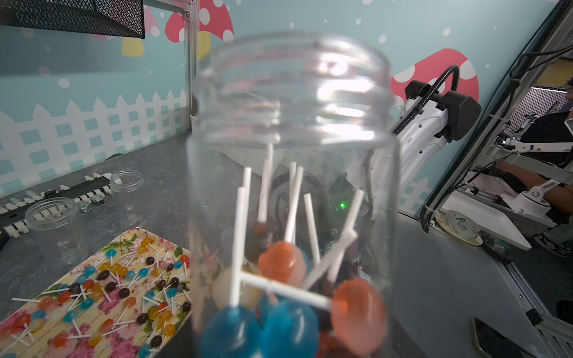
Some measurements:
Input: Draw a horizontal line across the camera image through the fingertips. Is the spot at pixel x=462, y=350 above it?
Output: no
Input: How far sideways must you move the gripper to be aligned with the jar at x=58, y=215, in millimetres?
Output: left: 357 millimetres
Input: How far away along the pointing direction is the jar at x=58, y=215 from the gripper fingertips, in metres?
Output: about 0.186 metres
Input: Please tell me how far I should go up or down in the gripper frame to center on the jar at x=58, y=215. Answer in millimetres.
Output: down: 106 millimetres
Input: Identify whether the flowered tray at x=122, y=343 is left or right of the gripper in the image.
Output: left
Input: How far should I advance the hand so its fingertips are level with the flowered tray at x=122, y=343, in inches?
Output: about 3.5 inches
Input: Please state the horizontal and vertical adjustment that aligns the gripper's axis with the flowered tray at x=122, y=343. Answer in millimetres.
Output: left: 237 millimetres; down: 242 millimetres
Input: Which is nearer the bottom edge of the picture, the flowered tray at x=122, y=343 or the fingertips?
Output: the flowered tray at x=122, y=343
